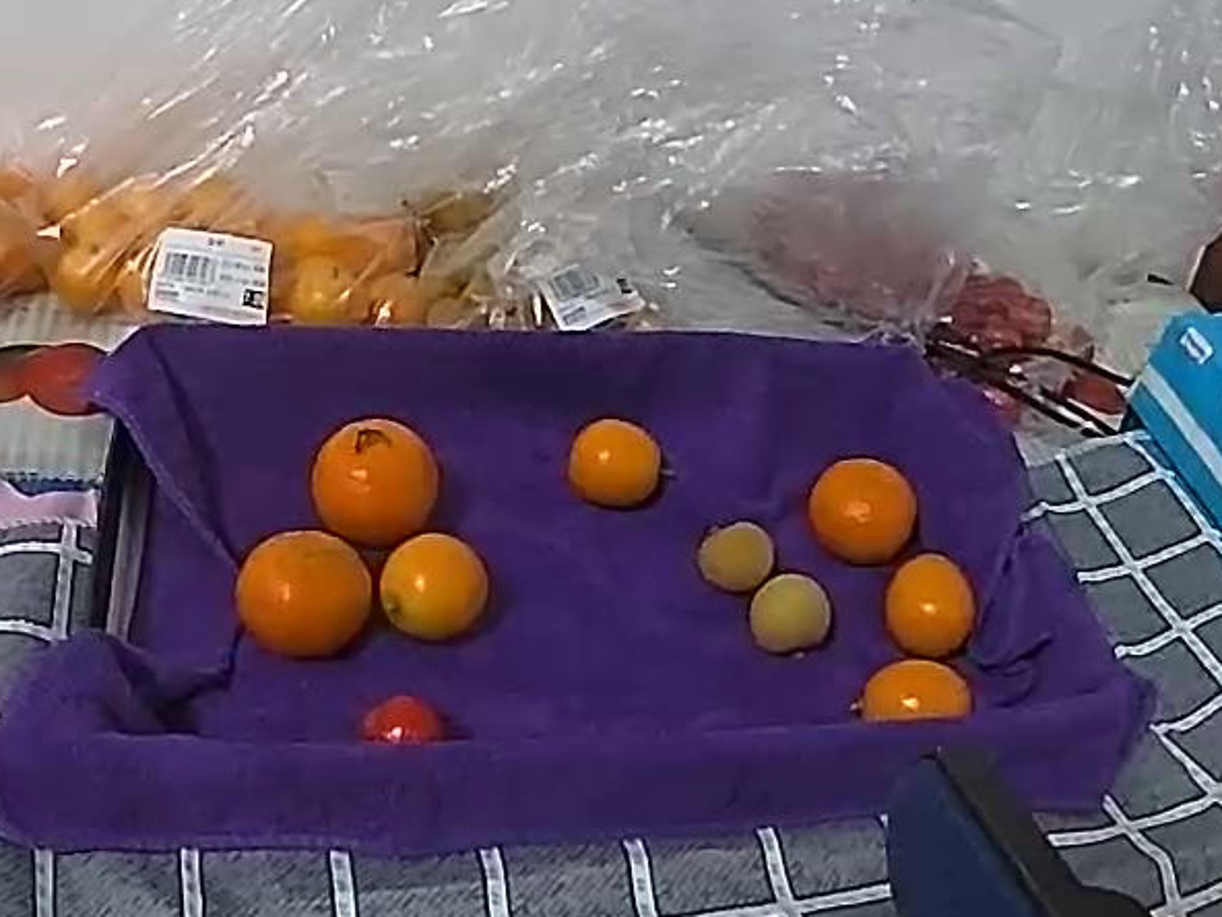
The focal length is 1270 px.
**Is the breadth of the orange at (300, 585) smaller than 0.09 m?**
yes

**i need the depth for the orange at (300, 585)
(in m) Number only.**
0.384

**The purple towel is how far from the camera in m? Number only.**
0.394

